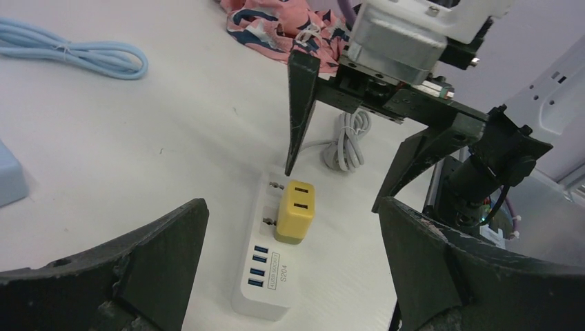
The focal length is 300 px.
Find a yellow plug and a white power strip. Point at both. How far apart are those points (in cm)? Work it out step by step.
Yellow plug: at (297, 201), depth: about 25.7 cm
White power strip: at (265, 287), depth: about 24.1 cm
Offset across the image: about 7.3 cm
Depth offset = 25.7 - 24.1 = 1.6 cm
Total distance = sqrt(offset across the image^2 + depth offset^2) = sqrt(7.3^2 + 1.6^2) = 7.5 cm
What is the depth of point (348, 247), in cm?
33.9
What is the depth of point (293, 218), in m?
0.250
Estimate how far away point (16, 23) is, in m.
0.349
